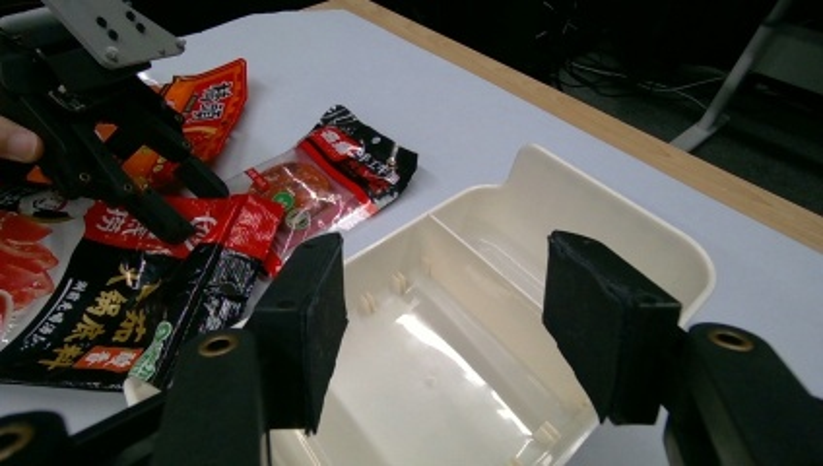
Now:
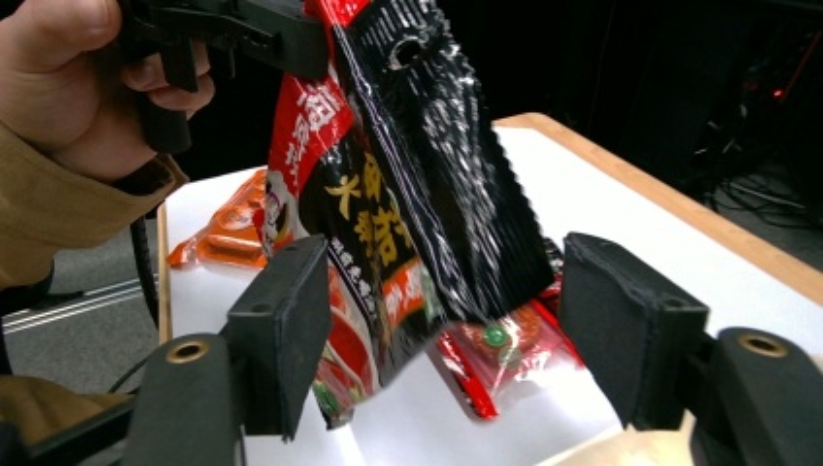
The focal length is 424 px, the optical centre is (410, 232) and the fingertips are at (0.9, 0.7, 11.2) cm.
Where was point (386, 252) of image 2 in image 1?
out of view
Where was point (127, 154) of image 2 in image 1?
out of view
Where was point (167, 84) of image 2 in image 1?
out of view
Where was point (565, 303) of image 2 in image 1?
[69, 30]
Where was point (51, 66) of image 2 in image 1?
out of view
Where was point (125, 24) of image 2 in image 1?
out of view
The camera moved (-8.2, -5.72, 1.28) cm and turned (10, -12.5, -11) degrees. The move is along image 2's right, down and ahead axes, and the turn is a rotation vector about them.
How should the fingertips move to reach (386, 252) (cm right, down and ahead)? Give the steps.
In image 1: out of view, so can't triangulate
Estimated depth ≈ 14.2 cm
Right of the camera = (x − centre x) × depth ÷ focal length = (386 − 410) × 14.2 ÷ 424 = -0.8 cm
Down from the camera = (y − centre y) × depth ÷ focal length = (252 − 232) × 14.2 ÷ 424 = 0.7 cm
Offset = (right, down, depth) − fingertips = (-0.8, 0.7, 14.2) − (0.9, 0.7, 11.2) = (-1.7, 0.0, 3.0) cm
If I closed now, would that point be between the fingertips? no
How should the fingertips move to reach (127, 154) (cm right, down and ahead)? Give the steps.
In image 1: out of view, so can't triangulate
Estimated depth ≈ 25.7 cm
Right of the camera ≈ -17.4 cm
Down from the camera ≈ -4.8 cm
Offset = (right, down, depth) − fingertips = (-17.4, -4.8, 25.7) − (0.9, 0.7, 11.2) = (-18.3, -5.5, 14.5) cm
If I closed now, would that point be between the fingertips? no
